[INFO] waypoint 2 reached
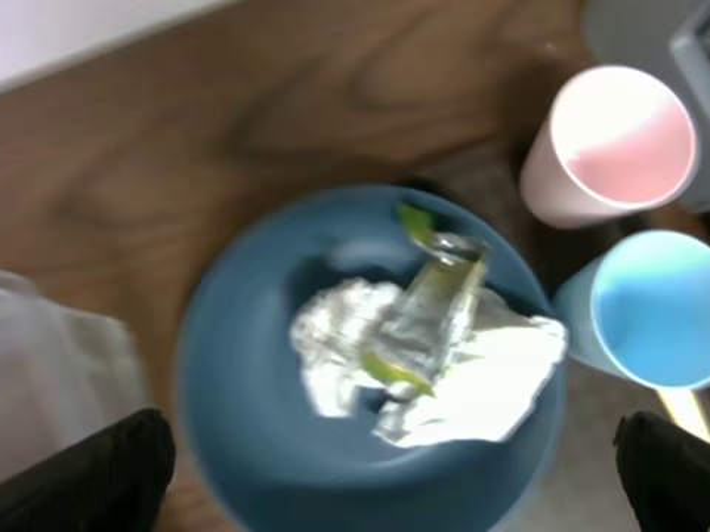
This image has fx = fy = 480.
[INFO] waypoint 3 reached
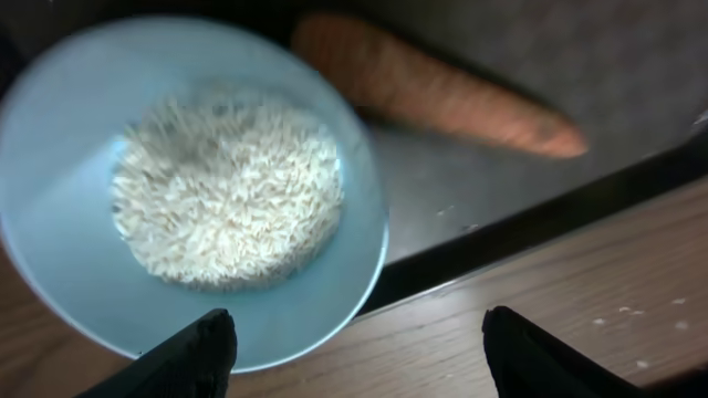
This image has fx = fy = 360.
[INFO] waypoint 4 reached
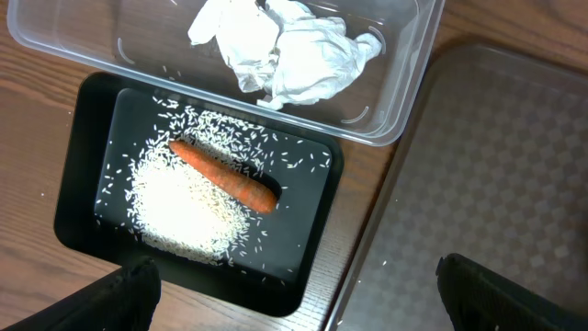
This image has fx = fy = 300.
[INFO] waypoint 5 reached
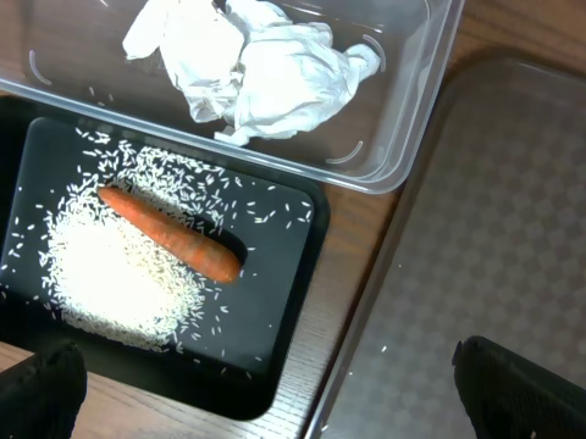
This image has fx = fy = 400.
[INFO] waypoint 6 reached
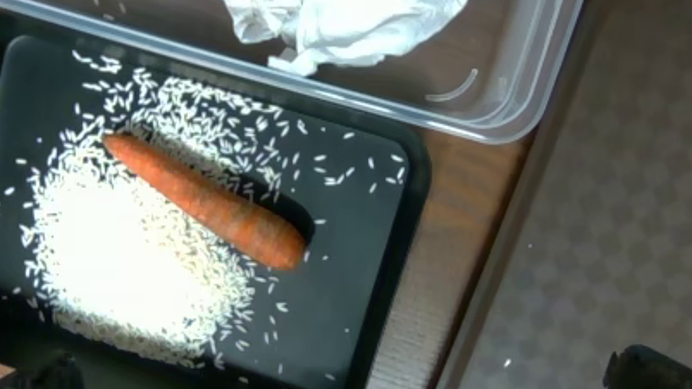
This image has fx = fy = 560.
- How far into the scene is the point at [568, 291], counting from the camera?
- 31.5 cm
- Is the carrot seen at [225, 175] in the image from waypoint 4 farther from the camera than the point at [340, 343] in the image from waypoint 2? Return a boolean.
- True
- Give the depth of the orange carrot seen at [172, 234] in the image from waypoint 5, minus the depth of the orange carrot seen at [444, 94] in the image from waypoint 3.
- 15.6 cm
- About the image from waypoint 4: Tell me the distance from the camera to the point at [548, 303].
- 6.3 cm
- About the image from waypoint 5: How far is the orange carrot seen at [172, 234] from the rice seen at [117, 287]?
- 7.8 cm
